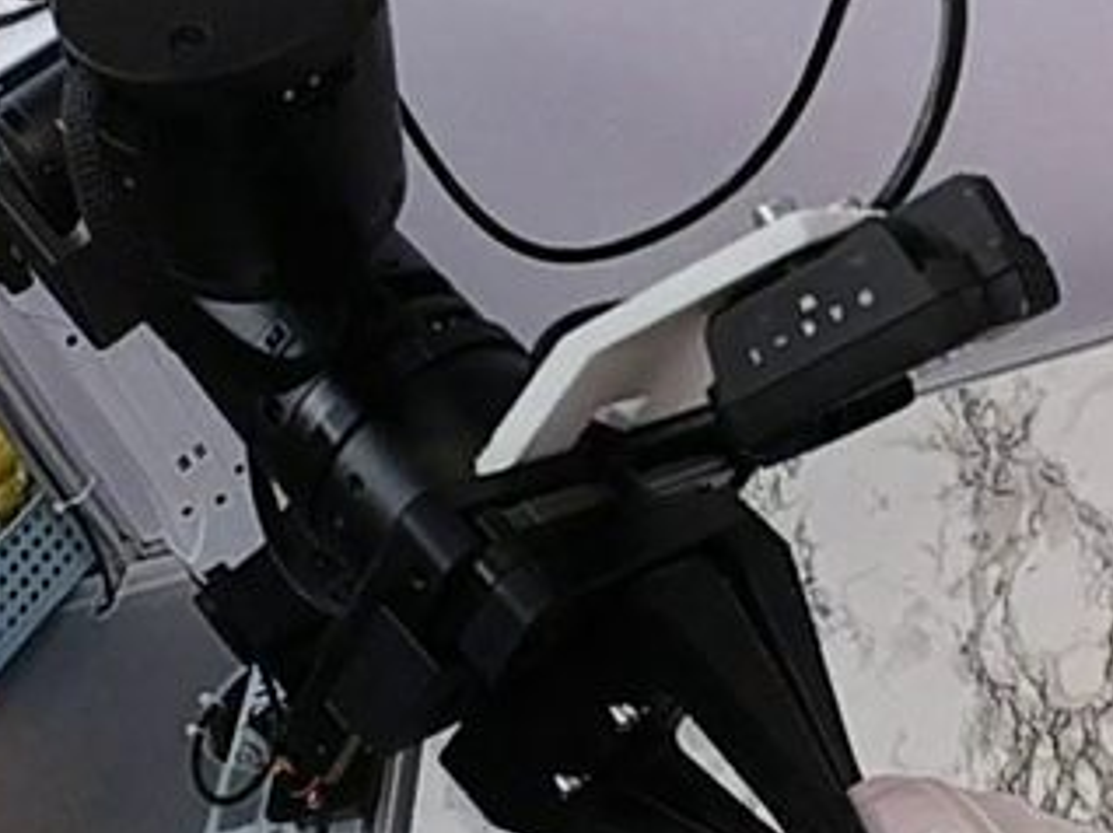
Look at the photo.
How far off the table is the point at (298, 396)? about 14.3 inches
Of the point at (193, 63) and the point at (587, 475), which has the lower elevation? the point at (587, 475)
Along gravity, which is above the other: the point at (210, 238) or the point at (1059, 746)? the point at (210, 238)
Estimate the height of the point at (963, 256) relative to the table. about 14.9 inches
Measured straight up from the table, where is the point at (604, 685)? about 12.6 inches
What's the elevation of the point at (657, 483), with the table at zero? about 13.2 inches
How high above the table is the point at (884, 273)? about 14.9 inches
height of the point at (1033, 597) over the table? about 0.0 inches
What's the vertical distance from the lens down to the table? about 18.4 inches
